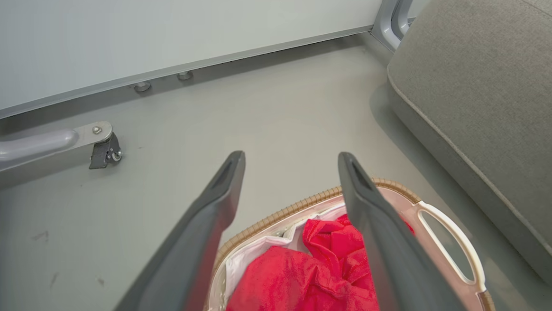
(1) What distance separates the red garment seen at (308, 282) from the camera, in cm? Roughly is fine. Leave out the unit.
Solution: 25
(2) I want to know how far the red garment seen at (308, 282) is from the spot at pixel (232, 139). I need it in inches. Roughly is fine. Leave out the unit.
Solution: 13
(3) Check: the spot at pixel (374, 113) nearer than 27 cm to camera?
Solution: No.
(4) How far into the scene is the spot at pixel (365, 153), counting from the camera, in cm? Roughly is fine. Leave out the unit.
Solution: 51
